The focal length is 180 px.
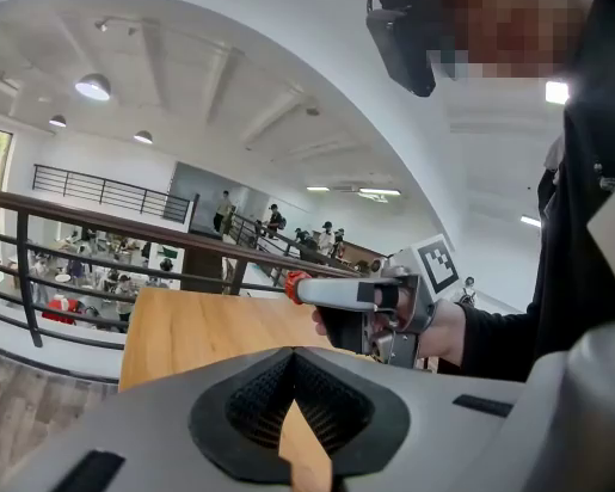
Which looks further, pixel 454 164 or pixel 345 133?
pixel 345 133

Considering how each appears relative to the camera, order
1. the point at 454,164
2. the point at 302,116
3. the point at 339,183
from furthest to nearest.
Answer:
the point at 339,183
the point at 302,116
the point at 454,164

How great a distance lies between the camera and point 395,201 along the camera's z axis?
14.032 ft

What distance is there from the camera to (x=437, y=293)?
0.17m

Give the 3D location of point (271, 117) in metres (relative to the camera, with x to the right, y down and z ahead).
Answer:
(-0.685, -2.597, 3.229)

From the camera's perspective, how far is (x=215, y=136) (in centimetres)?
429.1

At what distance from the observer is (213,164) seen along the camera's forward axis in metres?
4.49

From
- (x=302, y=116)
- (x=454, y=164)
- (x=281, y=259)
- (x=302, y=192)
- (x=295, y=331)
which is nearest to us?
(x=295, y=331)

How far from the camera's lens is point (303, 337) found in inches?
28.63

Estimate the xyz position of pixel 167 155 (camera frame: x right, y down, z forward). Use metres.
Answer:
(-3.600, -2.456, 3.782)

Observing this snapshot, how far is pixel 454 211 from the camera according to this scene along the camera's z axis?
234.4 cm

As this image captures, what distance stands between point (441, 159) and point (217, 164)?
5075mm

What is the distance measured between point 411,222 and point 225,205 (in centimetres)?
498.5

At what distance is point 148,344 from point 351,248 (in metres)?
5.00

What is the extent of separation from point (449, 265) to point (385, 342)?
121 mm

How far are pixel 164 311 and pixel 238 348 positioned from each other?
32.4 centimetres

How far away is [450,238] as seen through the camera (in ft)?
8.34

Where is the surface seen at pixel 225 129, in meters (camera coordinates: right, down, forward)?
(-2.196, -3.238, 4.276)

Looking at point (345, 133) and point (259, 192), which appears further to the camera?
point (259, 192)

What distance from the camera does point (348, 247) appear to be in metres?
5.16

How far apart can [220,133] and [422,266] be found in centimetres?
579.5

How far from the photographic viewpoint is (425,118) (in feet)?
4.40

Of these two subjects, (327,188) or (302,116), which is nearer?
(302,116)
